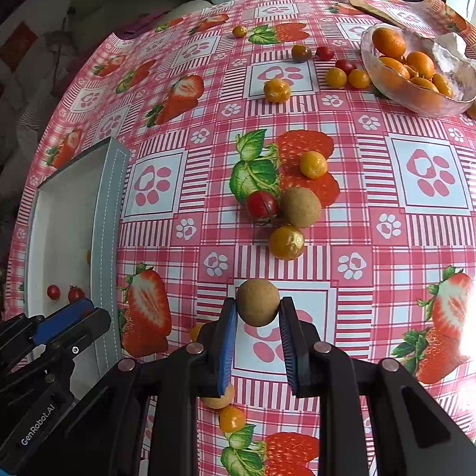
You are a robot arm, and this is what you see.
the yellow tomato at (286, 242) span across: 0.023 metres
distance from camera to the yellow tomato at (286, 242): 0.139 metres
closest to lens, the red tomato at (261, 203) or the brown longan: the brown longan
